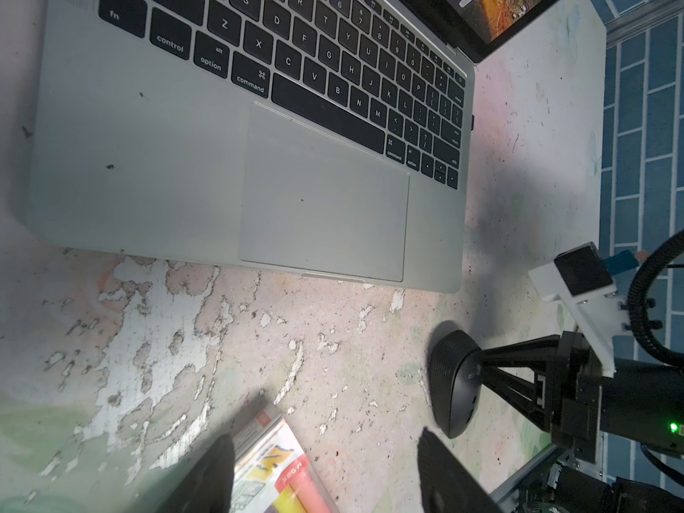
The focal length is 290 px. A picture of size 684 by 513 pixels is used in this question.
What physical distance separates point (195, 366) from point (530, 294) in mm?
428

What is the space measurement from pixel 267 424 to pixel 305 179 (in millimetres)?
139

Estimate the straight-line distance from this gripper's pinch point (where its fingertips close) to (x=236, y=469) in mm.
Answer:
90

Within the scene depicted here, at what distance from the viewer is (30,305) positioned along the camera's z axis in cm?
10.8

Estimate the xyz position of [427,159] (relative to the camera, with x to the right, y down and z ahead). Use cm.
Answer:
(7.4, -7.8, 26.1)

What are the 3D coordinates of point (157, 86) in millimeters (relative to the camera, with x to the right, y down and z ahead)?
(-86, -74, 133)

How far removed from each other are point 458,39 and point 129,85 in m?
0.27

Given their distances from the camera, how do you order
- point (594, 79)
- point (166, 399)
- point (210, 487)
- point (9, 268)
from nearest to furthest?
point (210, 487) < point (9, 268) < point (166, 399) < point (594, 79)

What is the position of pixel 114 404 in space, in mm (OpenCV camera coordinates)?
(-107, 65, 125)

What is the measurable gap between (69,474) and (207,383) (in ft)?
0.21

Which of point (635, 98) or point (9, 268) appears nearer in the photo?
point (9, 268)

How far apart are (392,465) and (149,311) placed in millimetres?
223

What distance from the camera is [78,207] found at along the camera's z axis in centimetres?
11.2

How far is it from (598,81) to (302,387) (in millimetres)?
763

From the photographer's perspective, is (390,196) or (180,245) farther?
(390,196)

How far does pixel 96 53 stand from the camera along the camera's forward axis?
119 mm

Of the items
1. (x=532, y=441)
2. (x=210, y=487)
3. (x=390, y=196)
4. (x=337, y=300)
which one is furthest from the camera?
(x=532, y=441)

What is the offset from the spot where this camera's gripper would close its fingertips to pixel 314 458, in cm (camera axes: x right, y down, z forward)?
(-1.4, 7.6, 10.0)

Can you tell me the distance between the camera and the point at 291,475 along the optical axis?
16.4cm

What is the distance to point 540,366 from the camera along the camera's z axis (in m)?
0.25

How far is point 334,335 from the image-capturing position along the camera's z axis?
0.668ft

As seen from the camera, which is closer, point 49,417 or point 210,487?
point 210,487

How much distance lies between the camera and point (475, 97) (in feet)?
1.07

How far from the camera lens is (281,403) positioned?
0.581 feet

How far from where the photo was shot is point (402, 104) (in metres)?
0.24

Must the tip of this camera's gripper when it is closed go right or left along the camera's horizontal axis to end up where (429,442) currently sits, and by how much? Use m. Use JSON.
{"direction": "right", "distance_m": 0.031}

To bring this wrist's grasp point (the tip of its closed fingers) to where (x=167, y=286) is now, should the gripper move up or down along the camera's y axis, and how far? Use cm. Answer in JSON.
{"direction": "up", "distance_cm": 4.2}
